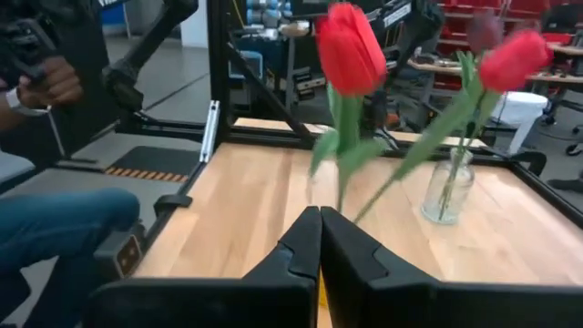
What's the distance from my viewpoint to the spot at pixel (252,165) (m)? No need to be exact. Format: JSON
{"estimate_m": 0.66}
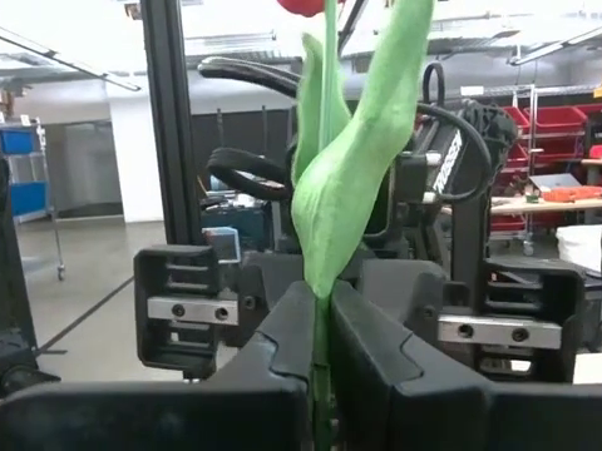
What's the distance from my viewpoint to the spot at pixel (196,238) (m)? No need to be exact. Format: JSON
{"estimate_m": 0.48}
